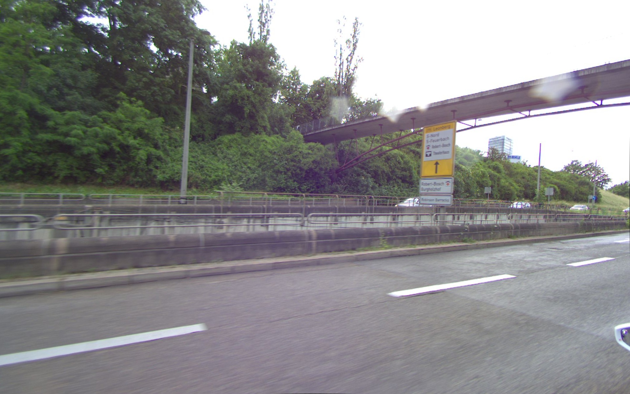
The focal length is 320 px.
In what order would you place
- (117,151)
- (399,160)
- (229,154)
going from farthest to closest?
(399,160)
(229,154)
(117,151)

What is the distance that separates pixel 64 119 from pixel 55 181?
3978 millimetres

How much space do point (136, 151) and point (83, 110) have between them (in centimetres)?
523

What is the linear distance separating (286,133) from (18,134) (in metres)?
19.1

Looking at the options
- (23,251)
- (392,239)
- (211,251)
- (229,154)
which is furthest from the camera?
(229,154)

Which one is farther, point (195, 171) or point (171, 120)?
point (171, 120)

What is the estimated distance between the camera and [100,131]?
887 inches

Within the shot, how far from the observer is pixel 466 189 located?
152 ft

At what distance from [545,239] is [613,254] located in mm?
4054

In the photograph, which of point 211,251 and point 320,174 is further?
point 320,174

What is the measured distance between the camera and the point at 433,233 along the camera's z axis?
11.5 metres

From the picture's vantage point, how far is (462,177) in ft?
151

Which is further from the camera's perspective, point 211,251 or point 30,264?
point 211,251

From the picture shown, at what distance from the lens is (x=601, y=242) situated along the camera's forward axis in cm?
1353

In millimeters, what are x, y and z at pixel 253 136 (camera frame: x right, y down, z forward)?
(-5989, -5688, 30279)

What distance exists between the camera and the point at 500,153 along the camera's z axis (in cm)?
6628

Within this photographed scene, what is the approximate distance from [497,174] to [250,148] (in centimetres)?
4433

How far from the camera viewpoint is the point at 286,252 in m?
8.02

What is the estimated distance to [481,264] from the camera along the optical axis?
8030mm

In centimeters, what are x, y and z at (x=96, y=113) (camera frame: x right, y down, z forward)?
(-1660, -618, 2425)

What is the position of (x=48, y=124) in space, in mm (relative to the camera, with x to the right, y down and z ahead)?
(-18585, -4926, 22288)

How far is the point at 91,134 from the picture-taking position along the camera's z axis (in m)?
22.7

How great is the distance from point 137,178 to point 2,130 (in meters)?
7.46
